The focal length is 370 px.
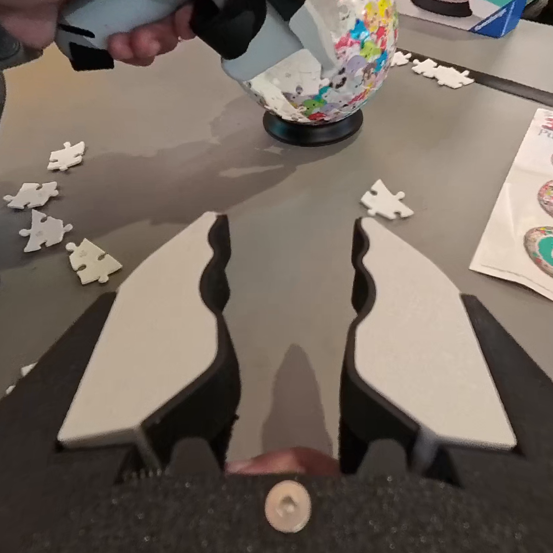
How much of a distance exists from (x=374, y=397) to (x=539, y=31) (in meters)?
0.54

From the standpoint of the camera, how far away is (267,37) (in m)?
0.20

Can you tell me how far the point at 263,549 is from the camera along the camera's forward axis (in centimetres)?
4.8

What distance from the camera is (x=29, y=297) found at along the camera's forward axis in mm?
240

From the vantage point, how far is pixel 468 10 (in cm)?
40.1

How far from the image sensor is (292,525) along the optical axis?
0.185 ft

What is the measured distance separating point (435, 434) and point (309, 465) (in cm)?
12.1

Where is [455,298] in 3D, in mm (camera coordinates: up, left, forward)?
(-5, -44, 89)

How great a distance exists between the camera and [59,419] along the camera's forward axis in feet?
0.22

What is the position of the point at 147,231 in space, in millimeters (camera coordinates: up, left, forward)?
(33, 90, 265)

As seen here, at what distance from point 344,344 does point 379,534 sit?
0.516 feet

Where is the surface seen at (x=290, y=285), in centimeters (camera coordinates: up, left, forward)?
(-0.4, -0.9, 22.8)

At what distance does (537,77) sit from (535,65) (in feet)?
0.09

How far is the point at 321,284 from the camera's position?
22.6 centimetres

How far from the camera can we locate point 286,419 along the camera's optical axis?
0.18 m

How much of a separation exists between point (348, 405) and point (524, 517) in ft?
0.10

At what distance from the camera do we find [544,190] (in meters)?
0.25
